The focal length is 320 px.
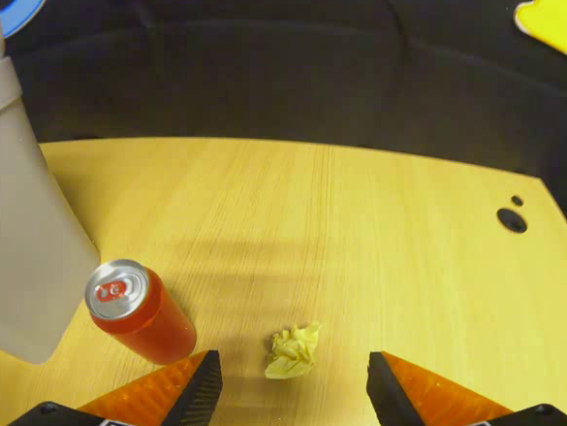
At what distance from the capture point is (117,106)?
513 mm

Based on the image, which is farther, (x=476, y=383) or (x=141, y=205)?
(x=141, y=205)

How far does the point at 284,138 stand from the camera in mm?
582

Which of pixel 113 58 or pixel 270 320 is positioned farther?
pixel 113 58

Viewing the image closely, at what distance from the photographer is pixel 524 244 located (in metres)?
0.379

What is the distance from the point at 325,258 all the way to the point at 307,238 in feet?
0.126

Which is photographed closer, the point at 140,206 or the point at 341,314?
the point at 341,314

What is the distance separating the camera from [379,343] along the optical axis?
26.6cm

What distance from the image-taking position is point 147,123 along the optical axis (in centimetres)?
56.5

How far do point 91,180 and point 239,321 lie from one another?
37.5 cm

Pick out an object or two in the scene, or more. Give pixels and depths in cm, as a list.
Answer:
- can (140, 311): 17.5 cm
- paper (293, 350): 24.5 cm
- bench (338, 200): 42.6 cm

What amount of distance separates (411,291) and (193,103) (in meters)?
0.508

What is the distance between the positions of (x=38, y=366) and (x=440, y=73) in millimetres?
720

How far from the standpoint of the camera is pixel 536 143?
48.1 centimetres

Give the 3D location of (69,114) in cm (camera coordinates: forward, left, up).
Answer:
(47.7, 42.3, 23.2)

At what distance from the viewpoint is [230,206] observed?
0.398m

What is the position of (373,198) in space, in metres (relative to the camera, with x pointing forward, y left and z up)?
(0.435, -0.131, 0.025)

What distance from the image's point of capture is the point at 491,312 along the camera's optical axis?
29.0 centimetres
